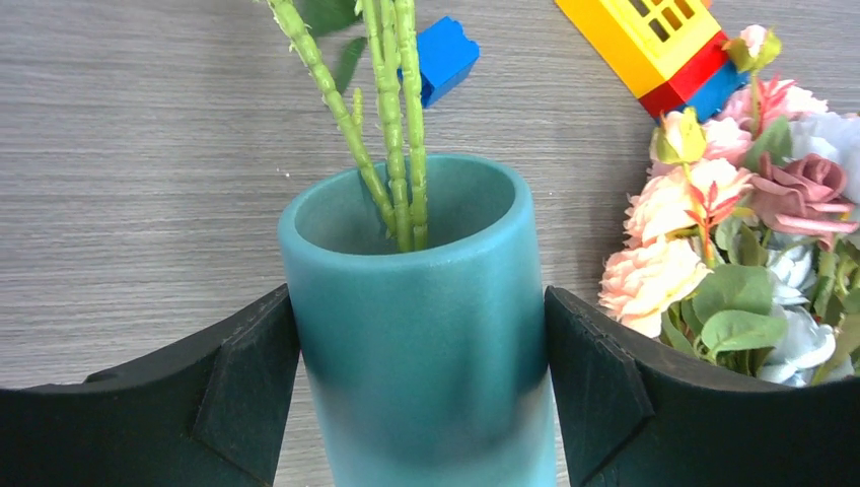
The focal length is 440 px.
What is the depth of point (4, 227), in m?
0.237
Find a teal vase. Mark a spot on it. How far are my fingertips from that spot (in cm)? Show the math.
Where the fingertips would meet: at (420, 297), depth: about 14.9 cm
Teal vase: at (419, 322), depth: about 10.0 cm
Forward = object depth - fingertip depth = 10.0 - 14.9 = -4.9 cm
Right of the fingertips: about 0.1 cm
Down from the fingertips: about 0.0 cm
Distance = sqrt(forward^2 + right^2 + down^2) = sqrt((-4.9)^2 + 0.1^2 + 0.0^2) = 4.9 cm
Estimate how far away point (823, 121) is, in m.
0.238
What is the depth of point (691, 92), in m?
0.297
